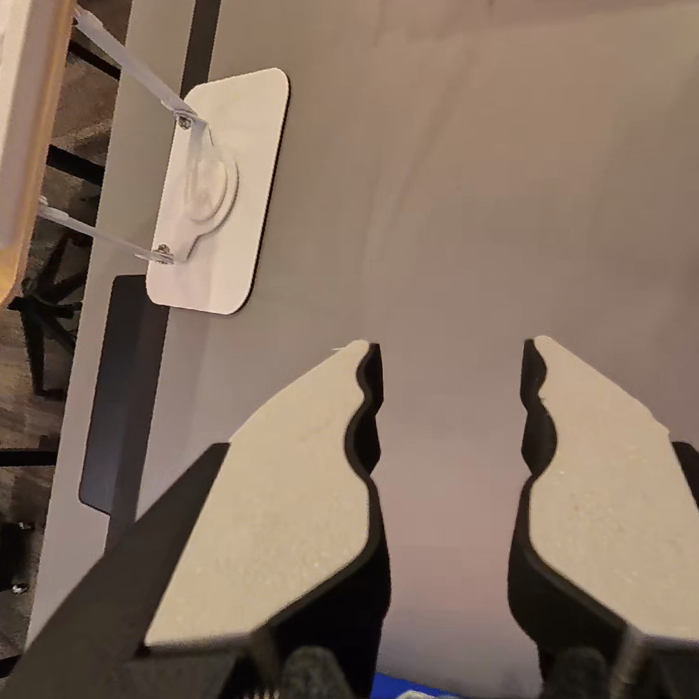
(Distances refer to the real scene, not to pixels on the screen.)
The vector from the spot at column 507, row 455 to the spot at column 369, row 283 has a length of 17.0 cm.
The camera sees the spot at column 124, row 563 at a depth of 7.6 cm.
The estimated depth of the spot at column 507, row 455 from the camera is 29.6 cm.
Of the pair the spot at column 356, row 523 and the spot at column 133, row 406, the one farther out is the spot at column 133, row 406.
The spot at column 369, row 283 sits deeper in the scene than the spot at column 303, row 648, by 33.6 cm.
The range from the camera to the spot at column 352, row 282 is 40.7 cm.
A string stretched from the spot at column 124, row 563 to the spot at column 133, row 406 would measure 54.3 cm.
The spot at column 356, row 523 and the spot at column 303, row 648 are 2.0 cm apart.
